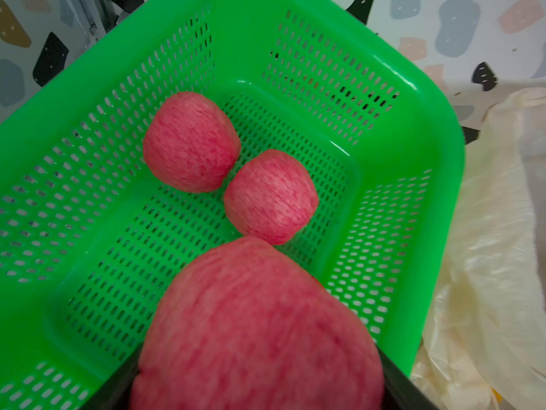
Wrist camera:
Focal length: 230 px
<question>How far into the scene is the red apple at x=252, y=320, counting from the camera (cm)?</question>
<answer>6.3 cm</answer>
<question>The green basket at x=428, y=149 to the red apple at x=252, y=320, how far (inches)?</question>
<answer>8.8 in</answer>
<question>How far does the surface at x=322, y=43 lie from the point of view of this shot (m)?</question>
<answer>0.214 m</answer>
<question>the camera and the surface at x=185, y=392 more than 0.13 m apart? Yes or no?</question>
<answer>no</answer>
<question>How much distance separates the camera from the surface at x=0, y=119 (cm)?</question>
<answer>20.1 cm</answer>
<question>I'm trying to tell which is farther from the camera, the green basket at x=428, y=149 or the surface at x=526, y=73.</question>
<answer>the surface at x=526, y=73</answer>
